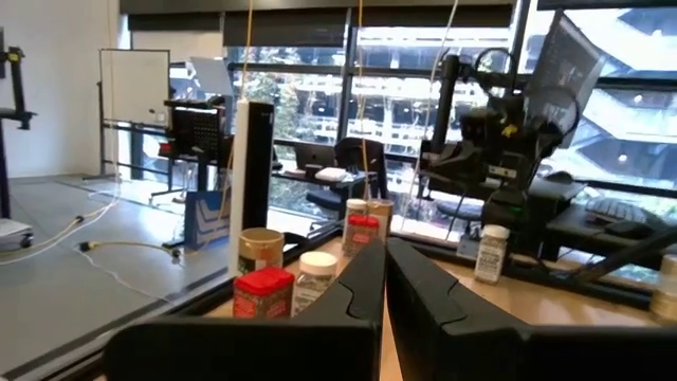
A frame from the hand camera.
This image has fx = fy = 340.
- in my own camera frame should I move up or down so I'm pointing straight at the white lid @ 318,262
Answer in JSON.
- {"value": "down"}
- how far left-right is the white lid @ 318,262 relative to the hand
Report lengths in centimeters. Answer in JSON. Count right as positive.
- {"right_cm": -3.8}
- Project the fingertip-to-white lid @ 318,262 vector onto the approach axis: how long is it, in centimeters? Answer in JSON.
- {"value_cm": 25.2}
